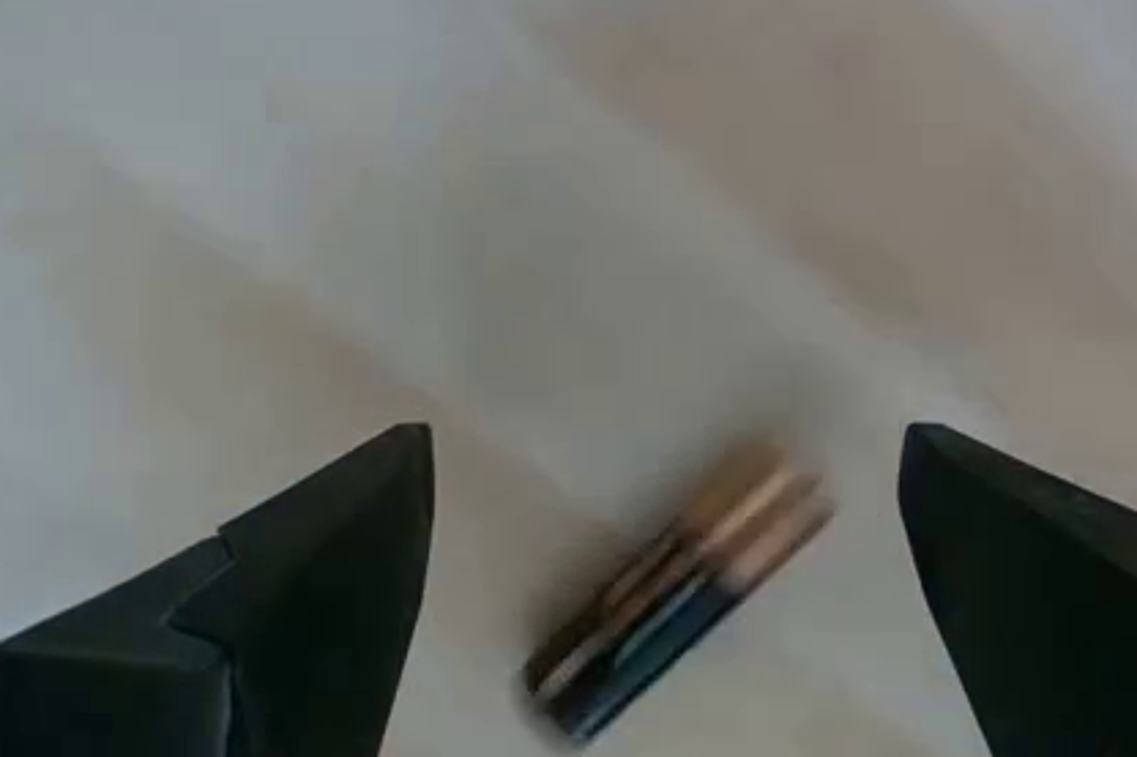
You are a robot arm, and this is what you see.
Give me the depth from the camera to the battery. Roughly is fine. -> Roughly 12 centimeters
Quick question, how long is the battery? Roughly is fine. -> Roughly 5 centimeters
